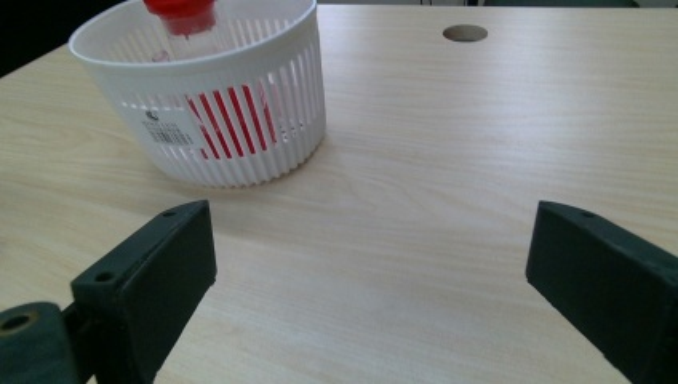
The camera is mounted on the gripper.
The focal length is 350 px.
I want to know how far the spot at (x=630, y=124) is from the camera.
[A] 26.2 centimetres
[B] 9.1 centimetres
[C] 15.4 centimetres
A
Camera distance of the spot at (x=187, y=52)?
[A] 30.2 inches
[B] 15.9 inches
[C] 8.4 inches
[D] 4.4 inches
C
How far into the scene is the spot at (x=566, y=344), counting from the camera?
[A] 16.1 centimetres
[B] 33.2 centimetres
A
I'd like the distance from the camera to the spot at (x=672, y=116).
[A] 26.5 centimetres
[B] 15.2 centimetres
A
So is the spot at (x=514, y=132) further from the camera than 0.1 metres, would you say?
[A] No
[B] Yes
B
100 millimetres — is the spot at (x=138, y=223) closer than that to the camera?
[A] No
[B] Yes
A
